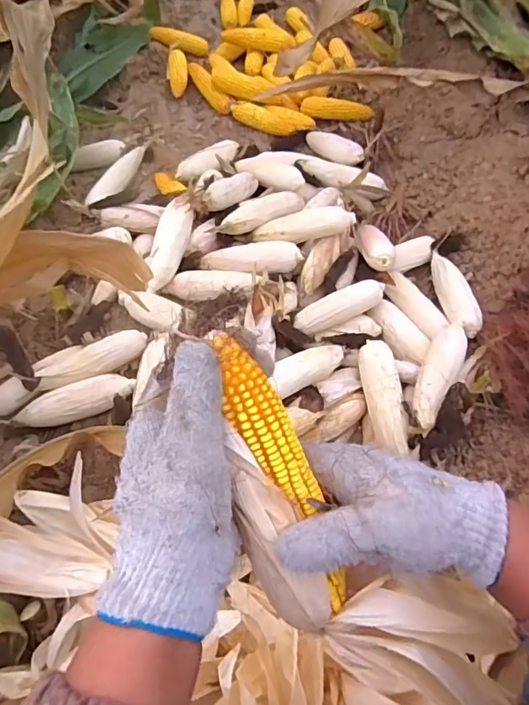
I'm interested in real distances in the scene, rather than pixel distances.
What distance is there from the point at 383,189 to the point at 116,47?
0.914m

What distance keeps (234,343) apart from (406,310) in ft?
2.418

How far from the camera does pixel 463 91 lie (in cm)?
116.0

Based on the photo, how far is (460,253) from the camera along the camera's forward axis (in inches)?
41.16

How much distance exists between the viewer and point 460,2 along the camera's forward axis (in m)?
1.249

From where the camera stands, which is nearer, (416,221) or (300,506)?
(300,506)

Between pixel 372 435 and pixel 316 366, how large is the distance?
0.146 metres

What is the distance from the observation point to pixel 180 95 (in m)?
1.384

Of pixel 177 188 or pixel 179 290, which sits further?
pixel 177 188

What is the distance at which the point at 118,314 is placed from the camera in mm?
1008

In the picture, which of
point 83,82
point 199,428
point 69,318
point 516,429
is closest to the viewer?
point 199,428

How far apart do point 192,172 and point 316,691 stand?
3.282 feet

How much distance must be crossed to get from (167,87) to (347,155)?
0.582m

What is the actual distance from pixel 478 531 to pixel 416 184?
104.9 centimetres

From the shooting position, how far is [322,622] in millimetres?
320

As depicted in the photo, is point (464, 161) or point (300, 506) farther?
point (464, 161)

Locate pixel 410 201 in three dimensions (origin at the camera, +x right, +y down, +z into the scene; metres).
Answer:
(0.329, -0.340, 1.156)

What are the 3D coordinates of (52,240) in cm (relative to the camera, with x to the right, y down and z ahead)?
(-27.0, -14.2, 65.4)

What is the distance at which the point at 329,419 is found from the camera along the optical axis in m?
0.864

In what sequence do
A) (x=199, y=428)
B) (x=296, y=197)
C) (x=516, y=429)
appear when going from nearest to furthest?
(x=199, y=428)
(x=516, y=429)
(x=296, y=197)

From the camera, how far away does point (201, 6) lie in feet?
5.590

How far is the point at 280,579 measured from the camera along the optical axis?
310 millimetres

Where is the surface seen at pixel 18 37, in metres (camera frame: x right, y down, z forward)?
(-0.257, -0.329, 0.536)
